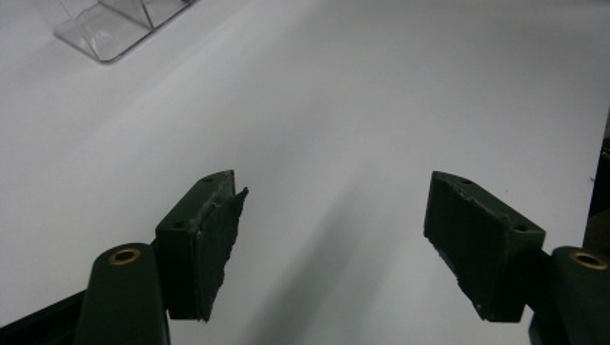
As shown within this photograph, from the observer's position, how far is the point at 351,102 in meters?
0.208

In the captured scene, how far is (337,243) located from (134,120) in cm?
14.4

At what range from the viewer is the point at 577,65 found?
236mm

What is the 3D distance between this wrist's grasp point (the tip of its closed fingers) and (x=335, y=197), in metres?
0.064

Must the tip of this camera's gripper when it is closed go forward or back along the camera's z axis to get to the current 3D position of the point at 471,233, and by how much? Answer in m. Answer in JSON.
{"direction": "back", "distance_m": 0.034}

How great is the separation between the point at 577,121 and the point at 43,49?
0.371 metres

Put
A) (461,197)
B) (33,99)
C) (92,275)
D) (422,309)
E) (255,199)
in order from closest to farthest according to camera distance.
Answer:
1. (92,275)
2. (461,197)
3. (422,309)
4. (255,199)
5. (33,99)

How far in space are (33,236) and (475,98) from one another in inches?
10.85

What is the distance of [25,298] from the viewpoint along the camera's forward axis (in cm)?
14.4

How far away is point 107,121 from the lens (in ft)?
0.628

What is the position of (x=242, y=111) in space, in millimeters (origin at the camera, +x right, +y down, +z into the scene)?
(-40, -39, 200)

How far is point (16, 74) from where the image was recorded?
8.03 inches

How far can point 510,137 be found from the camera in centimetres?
20.2

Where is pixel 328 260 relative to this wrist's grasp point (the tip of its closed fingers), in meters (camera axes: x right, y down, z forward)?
(0.002, 0.038, 0.046)

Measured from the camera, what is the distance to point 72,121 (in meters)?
0.190

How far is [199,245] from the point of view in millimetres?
69

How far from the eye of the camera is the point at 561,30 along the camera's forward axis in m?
0.254

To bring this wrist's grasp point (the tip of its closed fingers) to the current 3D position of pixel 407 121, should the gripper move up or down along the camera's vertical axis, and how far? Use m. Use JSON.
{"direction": "up", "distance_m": 0.041}

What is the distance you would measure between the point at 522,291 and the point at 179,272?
7.7 cm

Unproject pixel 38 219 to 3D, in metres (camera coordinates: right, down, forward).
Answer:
(-0.139, 0.024, 0.161)

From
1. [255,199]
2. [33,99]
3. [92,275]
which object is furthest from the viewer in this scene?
[33,99]

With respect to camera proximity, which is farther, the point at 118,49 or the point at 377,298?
the point at 118,49

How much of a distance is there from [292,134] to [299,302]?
3.82 inches

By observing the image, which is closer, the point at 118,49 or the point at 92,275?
the point at 92,275

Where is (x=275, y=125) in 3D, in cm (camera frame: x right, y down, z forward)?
(-1.9, -2.9, 19.6)

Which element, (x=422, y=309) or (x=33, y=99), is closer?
(x=422, y=309)

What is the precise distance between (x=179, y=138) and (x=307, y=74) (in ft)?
0.315
